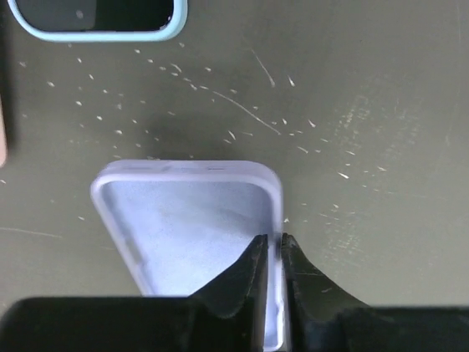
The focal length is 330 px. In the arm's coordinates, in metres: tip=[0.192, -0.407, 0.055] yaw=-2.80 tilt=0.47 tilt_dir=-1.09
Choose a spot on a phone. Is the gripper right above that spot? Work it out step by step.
Phone: pixel (51, 20)
Where the gripper would land: (276, 230)
Error right in the image: about -0.097 m
Error up in the image: about 0.094 m
Image right, in the arm's axes = (cos(yaw), sin(yaw)) = (cos(-2.80), sin(-2.80)) = (-0.942, -0.335)
Image up, in the arm's axes = (-sin(yaw), cos(yaw)) = (0.335, -0.942)
Move = error right * image right + error up * image up = -0.097 * (-0.942, -0.335) + 0.094 * (0.335, -0.942) = (0.123, -0.056) m
New position = tip + move = (0.192, -0.407) + (0.123, -0.056) = (0.315, -0.463) m
Distance to move = sqrt(0.123^2 + (-0.056)^2) = 0.135 m
Lined up (within 0.02 m)? 0.135 >= 0.02, so no
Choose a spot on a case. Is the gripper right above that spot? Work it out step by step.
Case: pixel (180, 221)
Where the gripper would land: (276, 230)
Error right in the image: about -0.047 m
Error up in the image: about 0.004 m
Image right, in the arm's axes = (cos(yaw), sin(yaw)) = (cos(-2.80), sin(-2.80)) = (-0.942, -0.335)
Image up, in the arm's axes = (-sin(yaw), cos(yaw)) = (0.335, -0.942)
Move = error right * image right + error up * image up = -0.047 * (-0.942, -0.335) + 0.004 * (0.335, -0.942) = (0.046, 0.012) m
New position = tip + move = (0.192, -0.407) + (0.046, 0.012) = (0.238, -0.395) m
Distance to move = sqrt(0.046^2 + 0.012^2) = 0.048 m
Lined up (within 0.02 m)? 0.048 >= 0.02, so no
